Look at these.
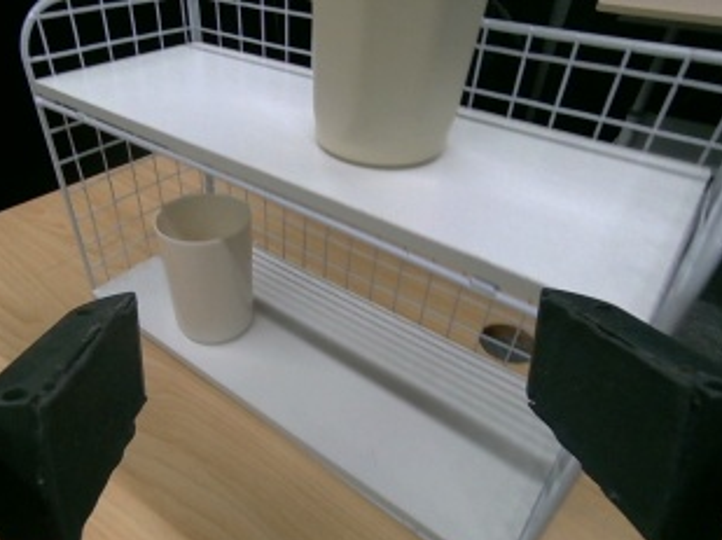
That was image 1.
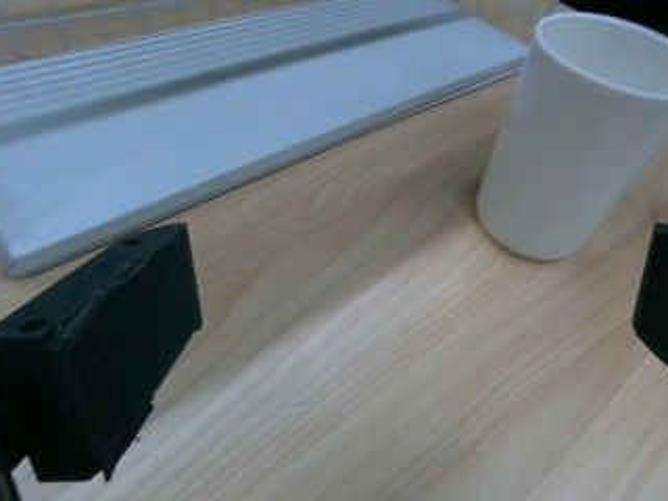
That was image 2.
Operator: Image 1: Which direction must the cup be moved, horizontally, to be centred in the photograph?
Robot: right
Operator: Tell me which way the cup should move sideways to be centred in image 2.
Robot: left
